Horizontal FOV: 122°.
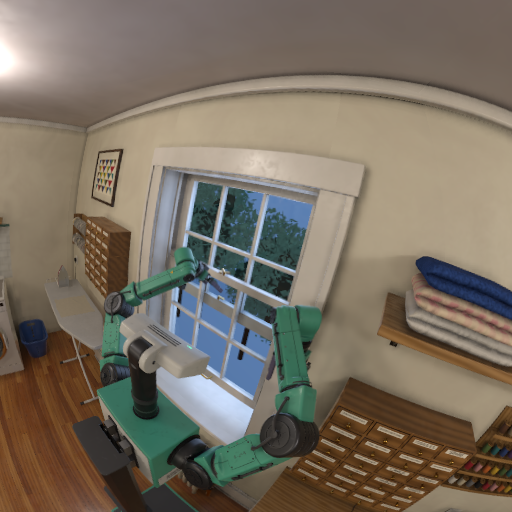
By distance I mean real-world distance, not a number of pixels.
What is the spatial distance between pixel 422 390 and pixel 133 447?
826 mm

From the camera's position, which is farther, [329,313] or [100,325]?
[100,325]

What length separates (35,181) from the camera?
5.331 ft

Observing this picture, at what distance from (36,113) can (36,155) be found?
1.692ft

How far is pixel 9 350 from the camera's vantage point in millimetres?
1294

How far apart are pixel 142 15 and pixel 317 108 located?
62.4 centimetres

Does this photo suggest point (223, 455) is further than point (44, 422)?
No

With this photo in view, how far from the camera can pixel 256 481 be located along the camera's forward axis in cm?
97.7

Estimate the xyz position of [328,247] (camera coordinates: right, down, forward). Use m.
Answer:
(0.214, -0.025, 0.690)

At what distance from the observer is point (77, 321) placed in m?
1.407

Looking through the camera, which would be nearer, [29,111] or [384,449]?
[384,449]

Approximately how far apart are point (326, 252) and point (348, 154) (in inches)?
12.05

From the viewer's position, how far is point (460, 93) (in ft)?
1.293

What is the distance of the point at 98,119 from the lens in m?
1.565

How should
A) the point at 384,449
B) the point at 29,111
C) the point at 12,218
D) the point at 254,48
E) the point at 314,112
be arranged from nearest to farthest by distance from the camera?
the point at 384,449
the point at 254,48
the point at 314,112
the point at 29,111
the point at 12,218

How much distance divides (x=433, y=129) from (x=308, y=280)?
60.5 centimetres

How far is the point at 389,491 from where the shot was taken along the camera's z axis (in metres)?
0.448

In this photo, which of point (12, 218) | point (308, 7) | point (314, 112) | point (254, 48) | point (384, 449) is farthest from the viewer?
point (12, 218)

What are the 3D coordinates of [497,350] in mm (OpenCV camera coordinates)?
(458, 179, 266)

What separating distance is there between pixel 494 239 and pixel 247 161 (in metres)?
0.835

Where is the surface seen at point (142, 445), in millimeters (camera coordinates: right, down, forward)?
(-249, 415, 372)

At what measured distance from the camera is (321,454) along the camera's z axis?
59.0 centimetres

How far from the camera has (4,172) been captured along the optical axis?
1.296m
